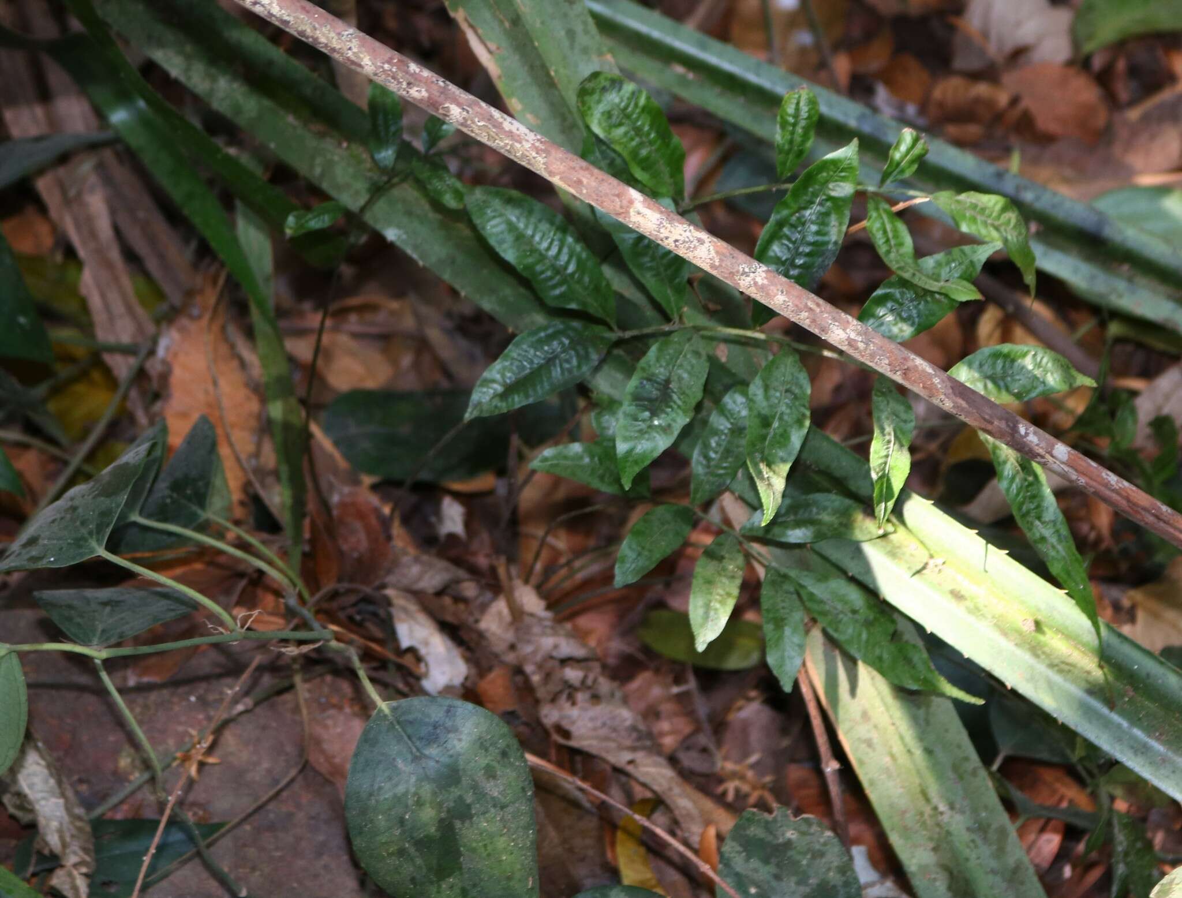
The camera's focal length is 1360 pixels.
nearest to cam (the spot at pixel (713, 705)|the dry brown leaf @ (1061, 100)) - the spot at pixel (713, 705)
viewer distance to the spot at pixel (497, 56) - 44.4 centimeters
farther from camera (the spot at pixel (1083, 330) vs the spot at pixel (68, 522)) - the spot at pixel (1083, 330)
